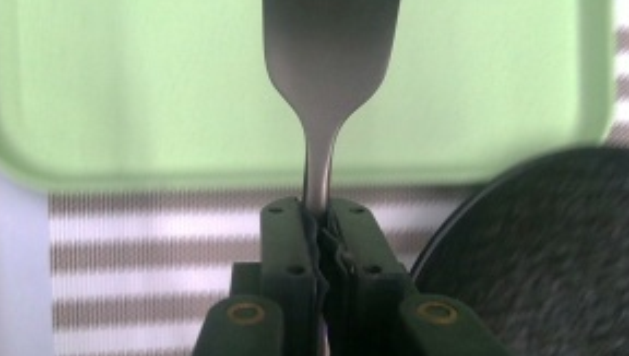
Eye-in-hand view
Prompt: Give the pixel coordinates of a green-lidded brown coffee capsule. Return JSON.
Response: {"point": null}

Prompt: Which is nearer in depth, the fork at column 333, row 49 or point column 79, row 341? Return JSON.
Response: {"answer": "fork at column 333, row 49"}

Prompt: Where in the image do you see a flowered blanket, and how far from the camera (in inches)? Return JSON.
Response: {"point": null, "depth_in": null}

